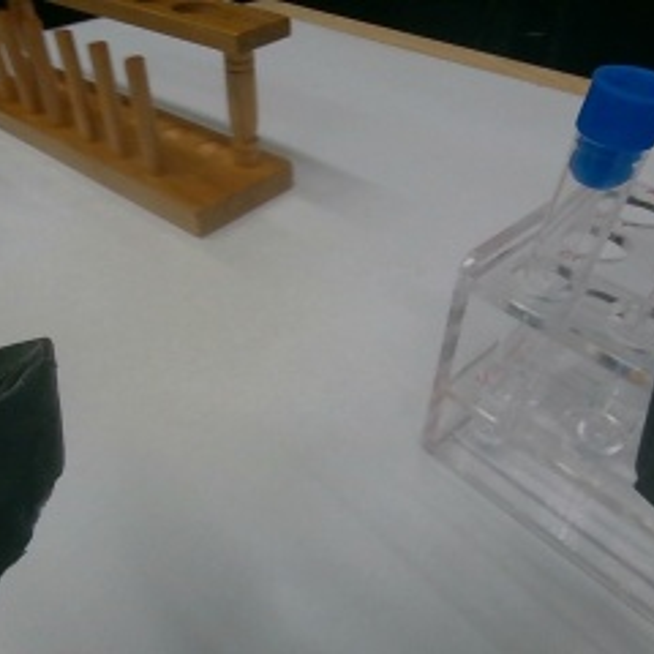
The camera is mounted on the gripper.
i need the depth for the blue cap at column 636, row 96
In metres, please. Around 0.106 m.
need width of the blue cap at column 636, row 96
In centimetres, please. That'd be about 1.5 cm.
